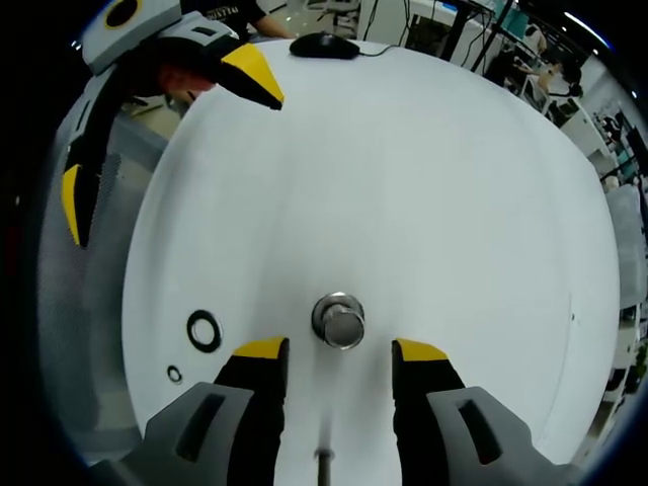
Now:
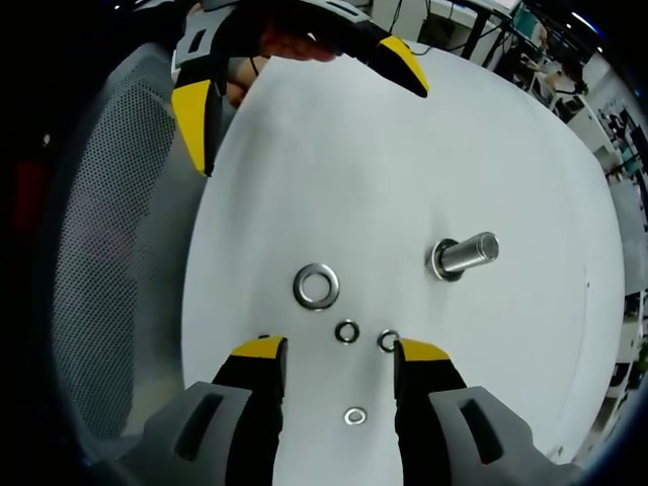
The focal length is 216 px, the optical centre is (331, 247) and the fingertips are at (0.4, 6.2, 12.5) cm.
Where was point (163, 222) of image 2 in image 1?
[107, 256]
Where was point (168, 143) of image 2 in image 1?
[110, 188]
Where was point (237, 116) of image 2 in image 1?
[167, 150]
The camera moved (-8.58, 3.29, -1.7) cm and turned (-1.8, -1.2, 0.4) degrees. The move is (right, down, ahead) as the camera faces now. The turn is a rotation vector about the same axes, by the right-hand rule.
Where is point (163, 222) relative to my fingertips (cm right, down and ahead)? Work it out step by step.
In image 1: (107, 256)
Lens distortion: too large to triangulate
Depth ≈ 16.7 cm
Right of the camera ≈ -16.9 cm
Down from the camera ≈ -2.6 cm
From the fingertips = (right, down, depth) − fingertips = (-16.9, -2.6, 16.7) − (0.4, 6.2, 12.5) = (-17.3, -8.8, 4.2) cm
Between the fingers? no
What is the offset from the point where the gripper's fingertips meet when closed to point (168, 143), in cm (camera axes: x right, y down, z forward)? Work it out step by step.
In image 1: (110, 188)
Lens distortion: too large to triangulate
Depth ≈ 15.7 cm
Right of the camera ≈ -17.1 cm
Down from the camera ≈ -11.0 cm
From the fingertips = (right, down, depth) − fingertips = (-17.1, -11.0, 15.7) − (0.4, 6.2, 12.5) = (-17.5, -17.2, 3.2) cm
Between the fingers? no
